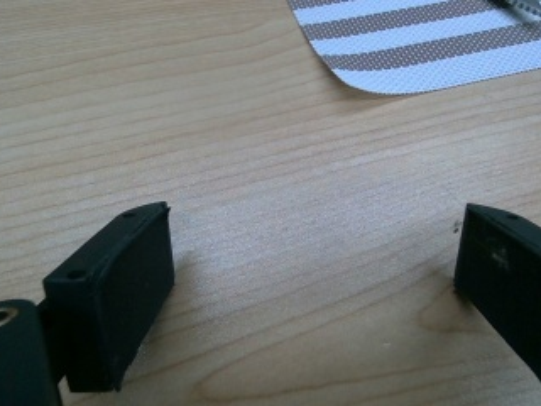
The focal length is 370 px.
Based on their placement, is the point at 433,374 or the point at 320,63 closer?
the point at 433,374

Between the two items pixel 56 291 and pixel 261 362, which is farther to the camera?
pixel 261 362

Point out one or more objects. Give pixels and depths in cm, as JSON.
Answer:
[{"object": "placemat", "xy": [447, 41], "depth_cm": 14.9}]

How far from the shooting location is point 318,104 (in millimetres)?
134

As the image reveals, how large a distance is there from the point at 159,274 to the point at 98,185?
5.1 centimetres

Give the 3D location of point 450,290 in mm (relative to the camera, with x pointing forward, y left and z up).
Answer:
(101, -50, -24)

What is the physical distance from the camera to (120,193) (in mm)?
117

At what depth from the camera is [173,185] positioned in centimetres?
11.8

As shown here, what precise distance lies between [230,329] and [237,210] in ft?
0.115

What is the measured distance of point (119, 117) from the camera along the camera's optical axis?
0.132m

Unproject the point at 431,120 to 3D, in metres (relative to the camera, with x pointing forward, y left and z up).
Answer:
(0.130, -0.058, 0.029)

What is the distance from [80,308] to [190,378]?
0.041m

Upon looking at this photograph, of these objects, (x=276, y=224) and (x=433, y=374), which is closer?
(x=433, y=374)

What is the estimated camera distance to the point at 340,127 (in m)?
0.129

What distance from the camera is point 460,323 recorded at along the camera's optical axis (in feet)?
0.317

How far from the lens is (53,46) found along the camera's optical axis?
15.0 centimetres

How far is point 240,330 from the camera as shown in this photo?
9.7 centimetres

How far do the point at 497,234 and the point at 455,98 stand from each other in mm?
78
